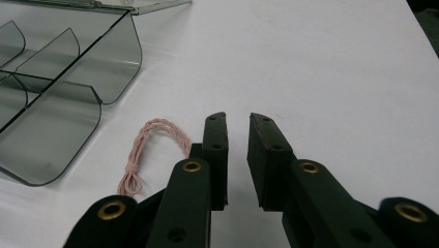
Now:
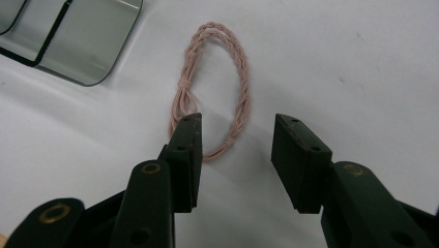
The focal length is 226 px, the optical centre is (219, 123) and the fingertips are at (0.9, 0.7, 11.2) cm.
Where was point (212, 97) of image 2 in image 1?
[159, 177]
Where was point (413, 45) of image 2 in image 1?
[324, 116]
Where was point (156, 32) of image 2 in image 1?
[110, 138]
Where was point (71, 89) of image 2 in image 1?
[16, 197]
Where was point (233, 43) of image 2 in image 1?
[176, 131]
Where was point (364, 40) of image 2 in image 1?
[284, 119]
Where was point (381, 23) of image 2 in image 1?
[292, 105]
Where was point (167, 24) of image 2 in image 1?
[120, 131]
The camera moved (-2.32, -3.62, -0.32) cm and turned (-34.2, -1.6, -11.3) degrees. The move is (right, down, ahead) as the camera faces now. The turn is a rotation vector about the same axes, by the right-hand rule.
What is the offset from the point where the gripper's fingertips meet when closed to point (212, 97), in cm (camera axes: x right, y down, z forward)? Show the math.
Same point in image 1: (159, 177)
Lens distortion: small
Without the rotation = (159, 177) rotated by (34.2, 1.6, 11.3) degrees = (167, 25)
Disparity in y = 25 - 97 = -72 px
Pixels from centre = 25 - 123 = -98 px
Depth = (focal length · move down - pixels from centre · move ahead) / disparity = (226 · (-3.62) - (-98) · (-0.32)) / (-72) = (-818.12 - 31.36) / (-72) = -849.48 / (-72) = 11.8 cm
Right of the camera = (x - centre x) · depth / focal length = (212 - 219) · 11.8 / 226 = -0.4 cm
Down from the camera = (y - centre y) · depth / focal length = (97 - 123) · 11.8 / 226 = -1.4 cm
Offset = (right, down, depth) - fingertips = (-0.4, -1.4, 11.8) - (0.9, 0.7, 11.2) = (-1.3, -2.1, 0.6) cm
Would the fingertips close on that exact spot? maybe
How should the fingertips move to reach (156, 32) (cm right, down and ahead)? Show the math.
Same point in image 1: (110, 138)
Lens distortion: small
Without the rotation = (110, 138) rotated by (34.2, 1.6, 11.3) degrees = (112, -35)
Disparity in y = -35 - 32 = -67 px
Pixels from centre = -35 - 123 = -158 px
Depth = (focal length · move down - pixels from centre · move ahead) / disparity = (226 · (-3.62) - (-158) · (-0.32)) / (-67) = (-818.12 - 50.56) / (-67) = -868.68 / (-67) = 13.0 cm
Right of the camera = (x - centre x) · depth / focal length = (156 - 219) · 13.0 / 226 = -3.6 cm
Down from the camera = (y - centre y) · depth / focal length = (32 - 123) · 13.0 / 226 = -5.2 cm
Offset = (right, down, depth) - fingertips = (-3.6, -5.2, 13.0) - (0.9, 0.7, 11.2) = (-4.5, -5.9, 1.8) cm
Would the fingertips close on that exact spot? no
